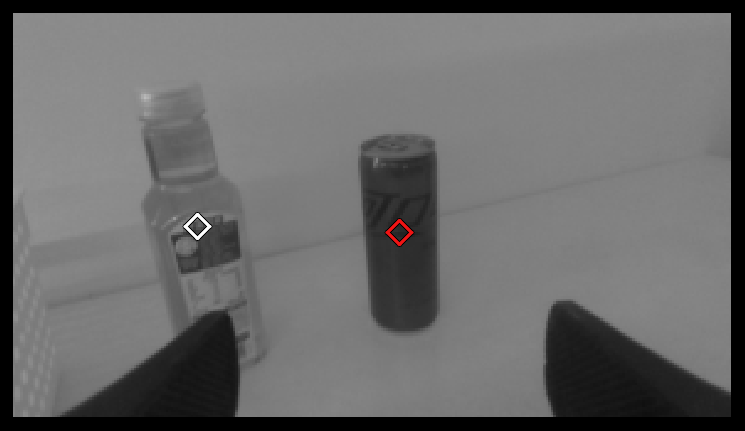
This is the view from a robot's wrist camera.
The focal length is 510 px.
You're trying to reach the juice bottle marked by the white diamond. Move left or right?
Left, no doubt.
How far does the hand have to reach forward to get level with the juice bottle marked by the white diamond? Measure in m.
0.194 m forward.
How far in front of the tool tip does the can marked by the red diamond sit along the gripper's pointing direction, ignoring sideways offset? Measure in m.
0.230 m in the pointing direction.
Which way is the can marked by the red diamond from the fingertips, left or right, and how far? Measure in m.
About 0.016 m right.
